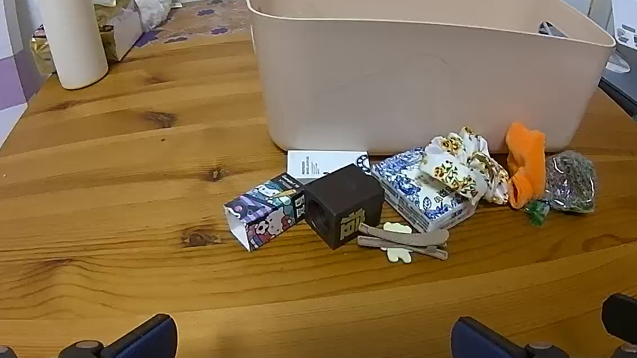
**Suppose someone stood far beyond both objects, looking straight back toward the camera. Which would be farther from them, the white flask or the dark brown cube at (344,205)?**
the dark brown cube

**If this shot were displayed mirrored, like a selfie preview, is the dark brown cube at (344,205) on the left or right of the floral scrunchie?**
right

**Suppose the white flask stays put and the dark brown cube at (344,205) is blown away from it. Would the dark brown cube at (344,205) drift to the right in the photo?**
yes

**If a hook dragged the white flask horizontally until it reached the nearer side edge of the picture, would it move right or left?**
left

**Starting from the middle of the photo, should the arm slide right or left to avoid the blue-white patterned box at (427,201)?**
left

